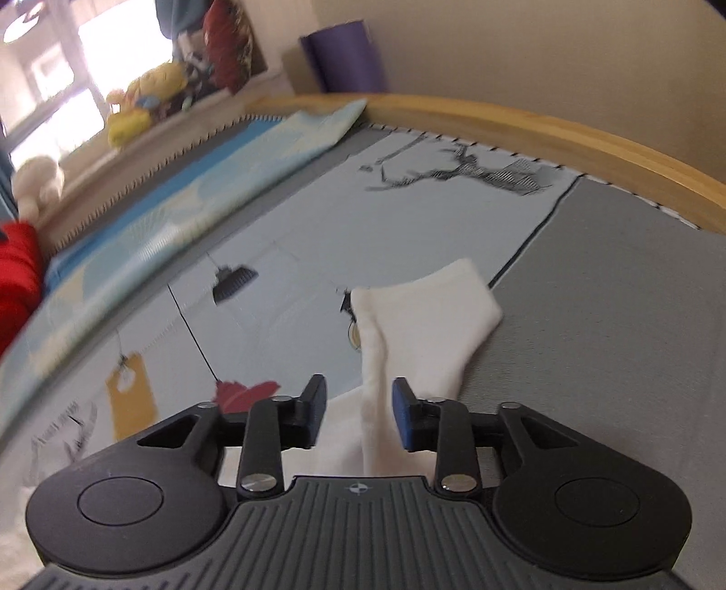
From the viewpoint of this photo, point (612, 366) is 0.178 meters away.
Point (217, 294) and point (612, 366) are 0.373 meters apart.
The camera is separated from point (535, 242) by 0.273 meters.
